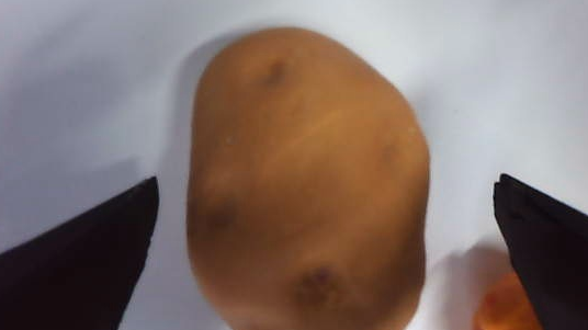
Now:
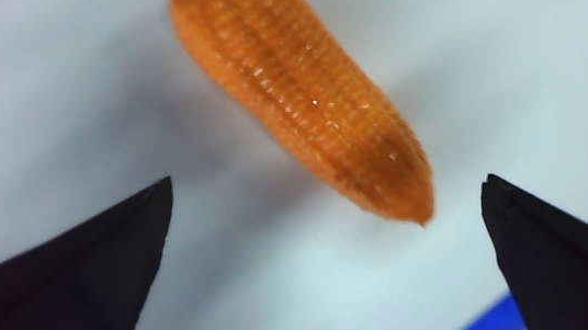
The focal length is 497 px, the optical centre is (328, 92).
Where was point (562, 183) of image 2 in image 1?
out of view
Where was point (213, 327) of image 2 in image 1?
out of view
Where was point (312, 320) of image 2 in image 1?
out of view
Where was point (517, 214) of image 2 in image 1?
on the gripper
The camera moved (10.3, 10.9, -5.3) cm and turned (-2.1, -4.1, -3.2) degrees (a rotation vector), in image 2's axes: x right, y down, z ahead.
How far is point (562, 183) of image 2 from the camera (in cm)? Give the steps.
Match in image 1: out of view, so can't triangulate
Depth by eye ≈ 23.9 cm
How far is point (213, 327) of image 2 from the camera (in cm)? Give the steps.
Match in image 1: out of view, so can't triangulate
Depth by eye ≈ 21.8 cm
